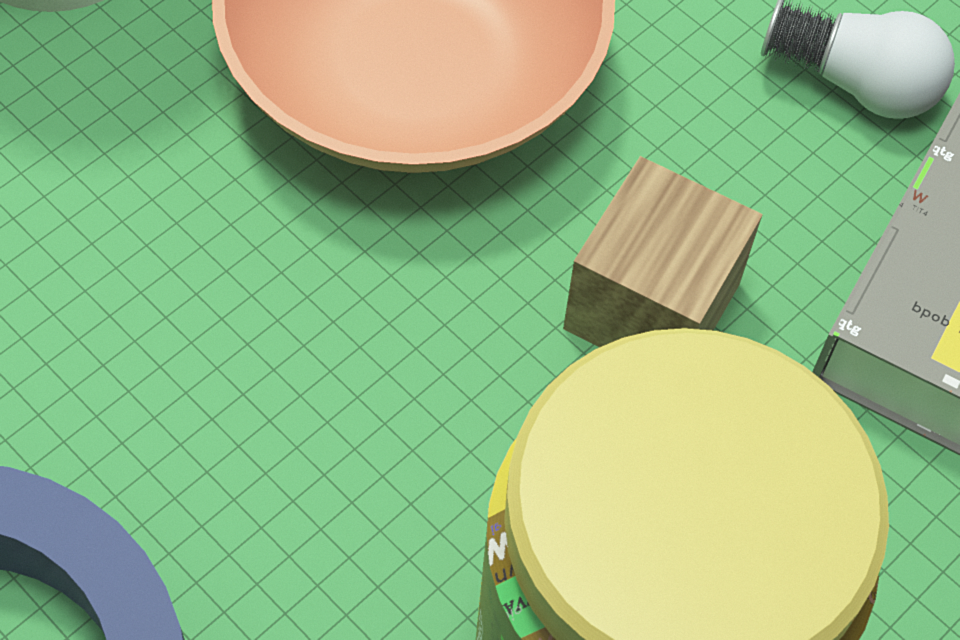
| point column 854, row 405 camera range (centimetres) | 41.5 |
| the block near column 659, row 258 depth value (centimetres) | 39.6 |
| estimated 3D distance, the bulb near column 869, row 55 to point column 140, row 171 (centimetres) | 18.7 |
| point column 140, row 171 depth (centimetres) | 44.0 |
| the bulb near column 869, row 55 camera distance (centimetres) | 43.9 |
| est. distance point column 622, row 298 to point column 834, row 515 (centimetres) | 11.2 |
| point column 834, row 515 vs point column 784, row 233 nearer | point column 834, row 515 |
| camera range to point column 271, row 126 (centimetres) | 44.9 |
